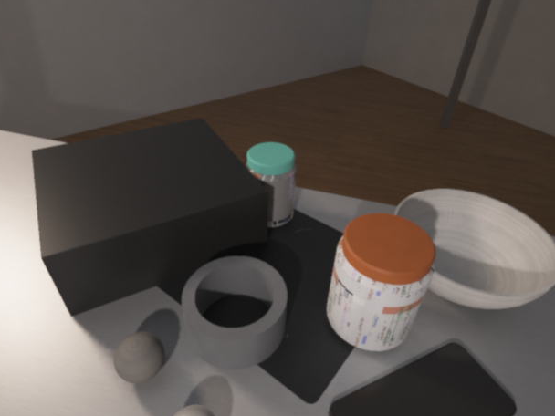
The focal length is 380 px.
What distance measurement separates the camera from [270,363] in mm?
356

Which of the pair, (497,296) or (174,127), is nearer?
(497,296)

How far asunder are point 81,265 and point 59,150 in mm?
199

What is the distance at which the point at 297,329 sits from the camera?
15.18 inches

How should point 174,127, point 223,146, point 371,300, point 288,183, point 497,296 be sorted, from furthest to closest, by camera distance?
point 174,127
point 223,146
point 288,183
point 497,296
point 371,300

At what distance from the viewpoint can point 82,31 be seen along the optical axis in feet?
7.565

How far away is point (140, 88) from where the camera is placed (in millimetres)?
2693

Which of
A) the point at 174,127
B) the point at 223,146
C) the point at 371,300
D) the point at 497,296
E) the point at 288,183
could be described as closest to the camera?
the point at 371,300

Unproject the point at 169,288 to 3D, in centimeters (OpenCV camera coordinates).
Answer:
(-12.2, 9.1, 42.3)

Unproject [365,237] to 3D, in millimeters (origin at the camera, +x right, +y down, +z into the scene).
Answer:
(78, 26, 333)

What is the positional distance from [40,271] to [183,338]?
7.89 inches

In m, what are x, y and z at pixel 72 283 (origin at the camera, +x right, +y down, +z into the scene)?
(-0.200, 0.073, 0.367)

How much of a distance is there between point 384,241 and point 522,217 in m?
0.232

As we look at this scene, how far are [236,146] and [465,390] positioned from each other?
229.6cm

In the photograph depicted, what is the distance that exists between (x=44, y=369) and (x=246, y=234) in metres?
0.235

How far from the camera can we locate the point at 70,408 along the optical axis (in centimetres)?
32.0

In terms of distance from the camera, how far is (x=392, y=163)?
7.858ft

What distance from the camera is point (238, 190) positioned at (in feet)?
1.397

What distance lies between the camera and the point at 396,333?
1.144 feet

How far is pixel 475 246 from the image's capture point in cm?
47.9

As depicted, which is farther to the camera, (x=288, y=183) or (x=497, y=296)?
(x=288, y=183)

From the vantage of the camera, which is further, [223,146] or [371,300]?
[223,146]

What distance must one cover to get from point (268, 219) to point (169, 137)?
0.591 feet
